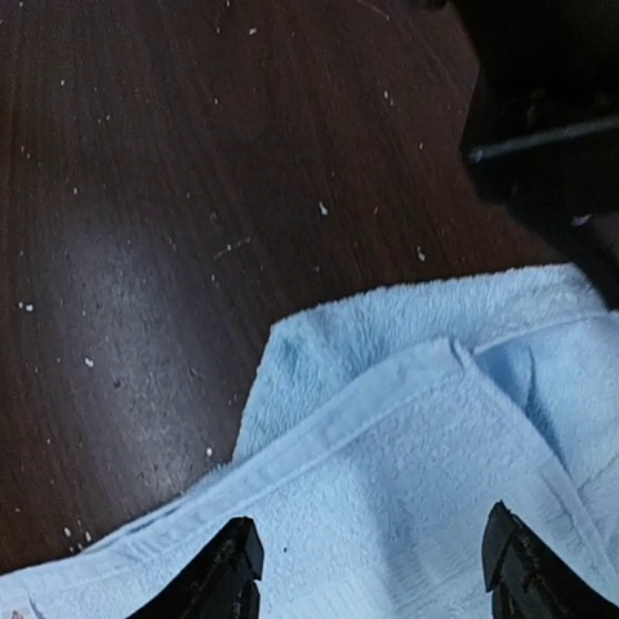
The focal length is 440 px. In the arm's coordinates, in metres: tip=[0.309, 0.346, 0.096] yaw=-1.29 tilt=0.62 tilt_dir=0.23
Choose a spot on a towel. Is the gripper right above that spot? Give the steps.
Towel: at (589, 461)
Where the gripper would land: (367, 490)
Gap right in the picture: about 0.090 m
Gap up in the picture: about 0.004 m
Picture right, in the arm's axes = (cos(yaw), sin(yaw)) = (cos(-1.29), sin(-1.29)) = (0.277, -0.961)
Picture up, in the arm's axes = (-sin(yaw), cos(yaw)) = (0.961, 0.277)
Move = gap right * picture right + gap up * picture up = 0.090 * (0.277, -0.961) + 0.004 * (0.961, 0.277) = (0.029, -0.085) m
Goal = tip + move = (0.309, 0.346) + (0.029, -0.085) = (0.338, 0.261) m
Length of the move = sqrt(0.029^2 + (-0.085)^2) = 0.090 m
Lined up (within 0.02 m)? 0.090 >= 0.02, so no
